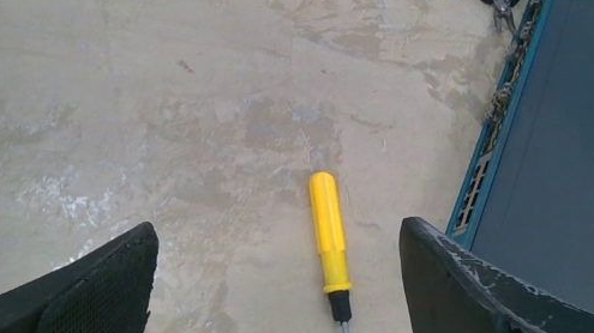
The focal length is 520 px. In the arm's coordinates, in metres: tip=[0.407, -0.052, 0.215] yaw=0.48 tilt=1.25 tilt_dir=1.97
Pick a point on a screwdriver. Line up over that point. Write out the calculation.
Screwdriver: pixel (321, 185)
Going straight down, the gripper lands at: (219, 303)
Offset right in the image ≈ 0.062 m
Offset up in the image ≈ 0.078 m
Image right, in the arm's axes = (cos(yaw), sin(yaw)) = (cos(0.48), sin(0.48)) = (0.887, 0.462)
Image up, in the arm's axes = (-sin(yaw), cos(yaw)) = (-0.462, 0.887)
Move = offset right · image right + offset up · image up = 0.062 · (0.887, 0.462) + 0.078 · (-0.462, 0.887) = (0.019, 0.098) m
Target = tip + move = (0.407, -0.052) + (0.019, 0.098) = (0.426, 0.046) m
Length of the move = √(0.019² + 0.098²) = 0.100 m
Lined up to begin with (within 0.02 m)? 0.100 ≥ 0.02, so no
